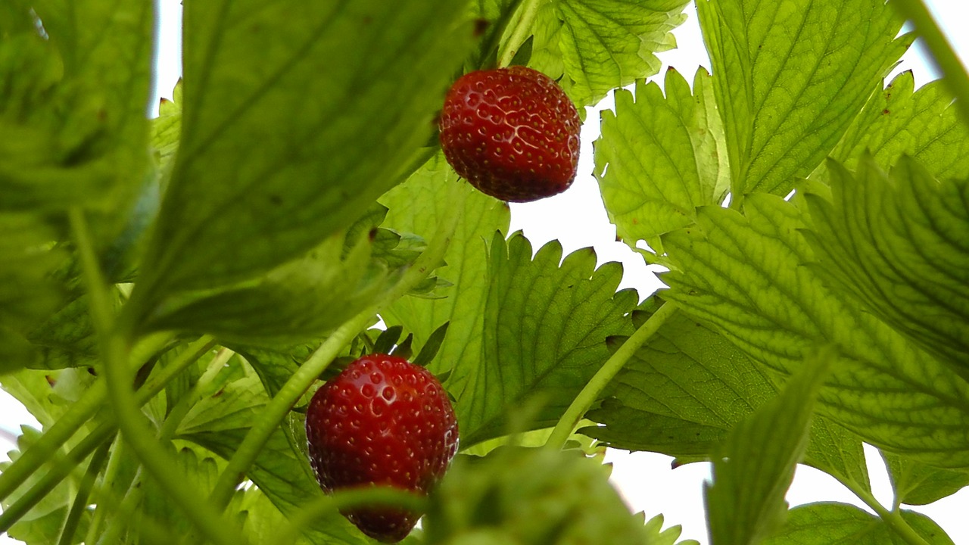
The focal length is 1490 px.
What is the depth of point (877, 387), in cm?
24.8
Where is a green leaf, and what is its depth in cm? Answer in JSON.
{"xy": [705, 403], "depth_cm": 29.7}
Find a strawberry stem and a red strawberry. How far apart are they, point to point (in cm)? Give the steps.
Strawberry stem: at (331, 353), depth ≈ 24.0 cm
Red strawberry: at (381, 435), depth ≈ 26.0 cm
Gap across the image ≈ 1.7 cm
Depth gap = 26.0 - 24.0 = 2.0 cm
Distance = √(gap across the image² + depth gap²) = √(1.7² + 2.0²) = 2.6 cm
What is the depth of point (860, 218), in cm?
21.6
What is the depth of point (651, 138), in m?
0.330
